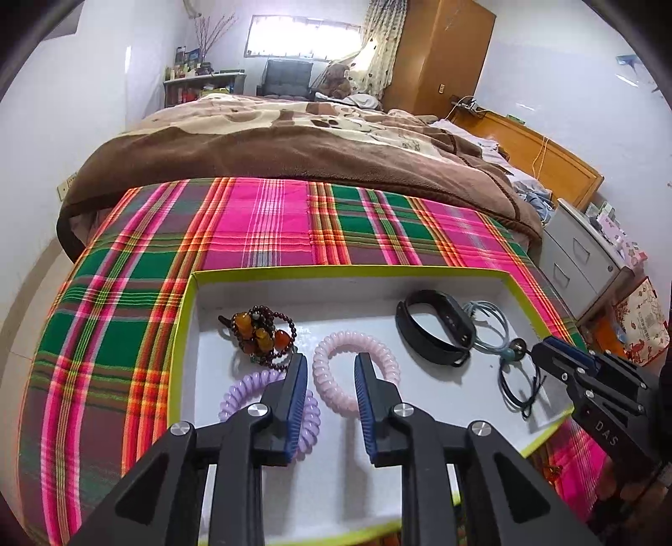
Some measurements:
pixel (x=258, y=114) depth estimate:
75 cm
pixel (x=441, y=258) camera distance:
27 cm
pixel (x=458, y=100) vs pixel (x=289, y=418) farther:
pixel (x=458, y=100)
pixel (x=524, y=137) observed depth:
110 cm
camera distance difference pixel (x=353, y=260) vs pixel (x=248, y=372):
9 cm
